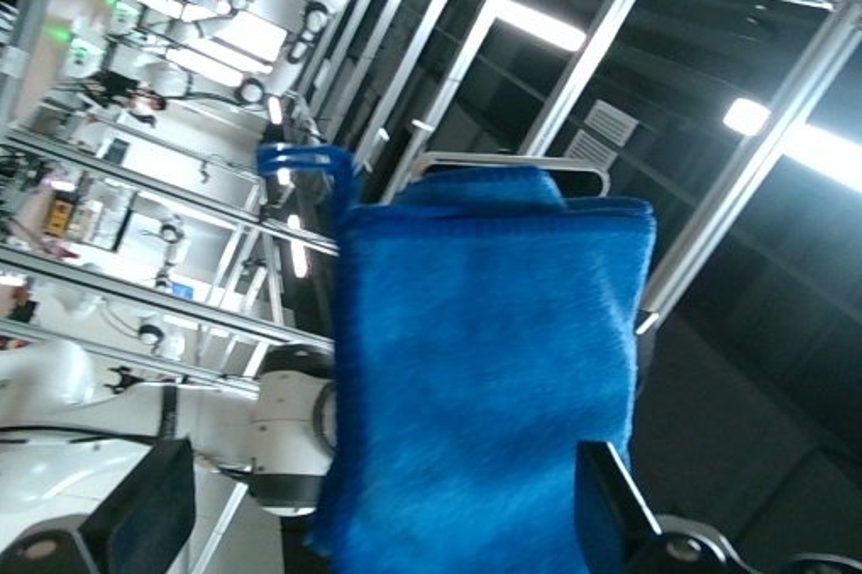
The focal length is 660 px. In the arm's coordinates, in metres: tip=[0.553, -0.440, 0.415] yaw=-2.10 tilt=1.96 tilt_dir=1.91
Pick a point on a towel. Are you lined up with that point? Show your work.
Towel: at (473, 397)
Spot straight below the gripper: (385, 480)
Gap right in the image ≈ 0.014 m
Gap up in the image ≈ -0.022 m (measured parallel to the ground, though from here the point appears above the landing spot)
Image right, in the arm's axes = (cos(yaw), sin(yaw)) = (cos(-2.10), sin(-2.10)) = (-0.505, -0.863)
Image up, in the arm's axes = (-sin(yaw), cos(yaw)) = (0.863, -0.505)
Move = gap right * image right + gap up * image up = 0.014 * (-0.505, -0.863) + (-0.022) * (0.863, -0.505) = (-0.026, -0.001) m
Goal = tip + move = (0.553, -0.440) + (-0.026, -0.001) = (0.527, -0.441) m
Distance to move = sqrt((-0.026)^2 + (-0.001)^2) = 0.026 m
Lined up (within 0.02 m)? 0.026 >= 0.02, so no
